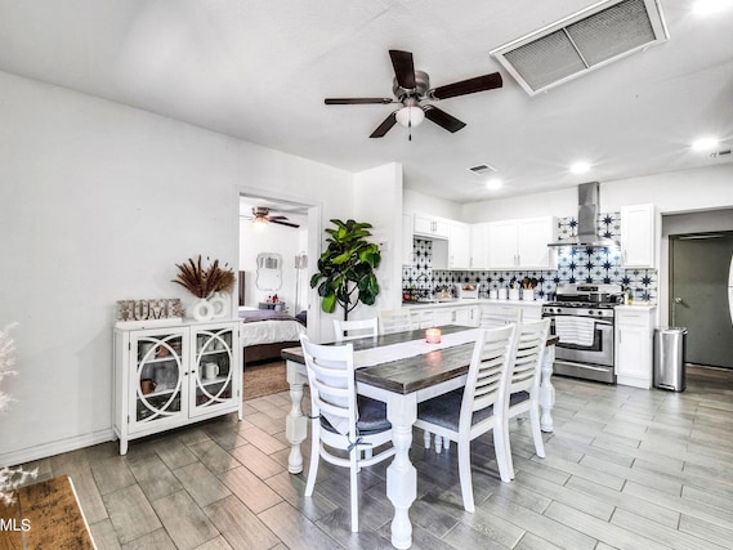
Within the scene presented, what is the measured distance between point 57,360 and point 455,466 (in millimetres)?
2854

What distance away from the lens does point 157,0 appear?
5.86 feet

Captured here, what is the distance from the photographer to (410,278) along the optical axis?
19.0ft

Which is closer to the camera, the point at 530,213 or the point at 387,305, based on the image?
the point at 387,305

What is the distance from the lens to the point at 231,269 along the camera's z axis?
345 centimetres

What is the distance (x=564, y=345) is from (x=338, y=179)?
3521 mm

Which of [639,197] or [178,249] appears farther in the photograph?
[639,197]

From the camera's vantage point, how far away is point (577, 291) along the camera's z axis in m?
5.21

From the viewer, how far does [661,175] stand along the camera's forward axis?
4774 millimetres

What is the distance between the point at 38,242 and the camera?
2.48 metres

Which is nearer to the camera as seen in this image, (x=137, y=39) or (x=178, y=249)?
(x=137, y=39)

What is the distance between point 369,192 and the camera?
15.0 ft

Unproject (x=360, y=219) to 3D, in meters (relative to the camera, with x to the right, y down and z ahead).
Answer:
(-0.09, -0.69, 4.66)

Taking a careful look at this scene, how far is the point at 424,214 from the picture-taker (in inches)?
211

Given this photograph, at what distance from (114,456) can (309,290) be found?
238 centimetres

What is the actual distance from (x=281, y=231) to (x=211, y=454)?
19.9 feet

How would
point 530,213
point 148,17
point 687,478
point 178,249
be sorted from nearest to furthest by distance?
point 148,17 < point 687,478 < point 178,249 < point 530,213

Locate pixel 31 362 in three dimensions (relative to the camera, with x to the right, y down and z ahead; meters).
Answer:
(-2.29, 0.60, 2.45)

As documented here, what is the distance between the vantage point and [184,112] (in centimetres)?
298

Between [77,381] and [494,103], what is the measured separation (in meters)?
3.72

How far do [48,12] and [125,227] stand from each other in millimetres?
1426

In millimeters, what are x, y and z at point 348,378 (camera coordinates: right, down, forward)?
(-91, 500, 1807)

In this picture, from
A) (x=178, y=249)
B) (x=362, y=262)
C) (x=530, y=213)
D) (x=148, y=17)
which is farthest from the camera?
(x=530, y=213)
